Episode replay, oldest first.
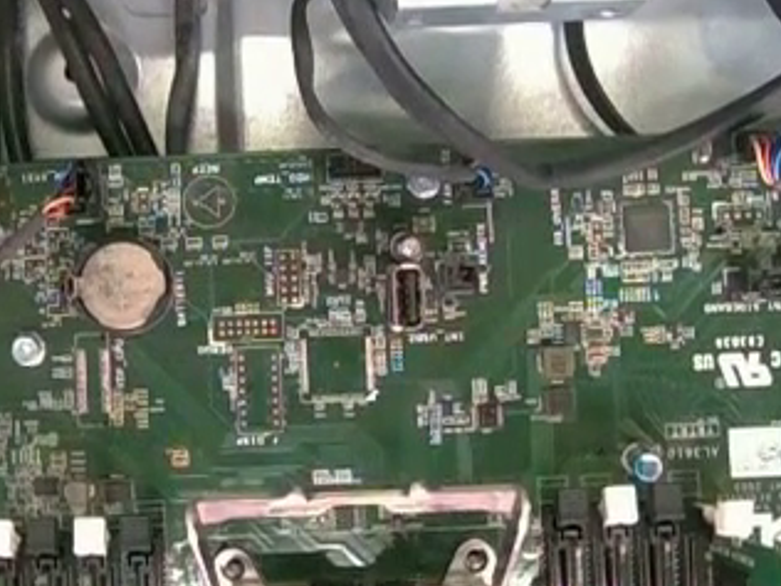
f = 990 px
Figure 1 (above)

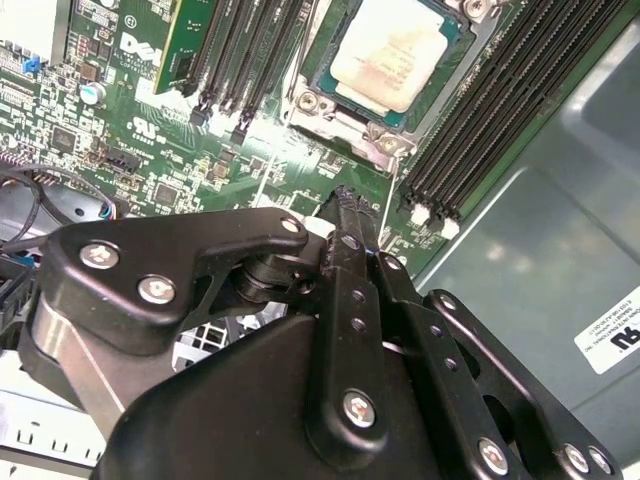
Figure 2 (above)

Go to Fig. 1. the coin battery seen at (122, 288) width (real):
0.021 m.
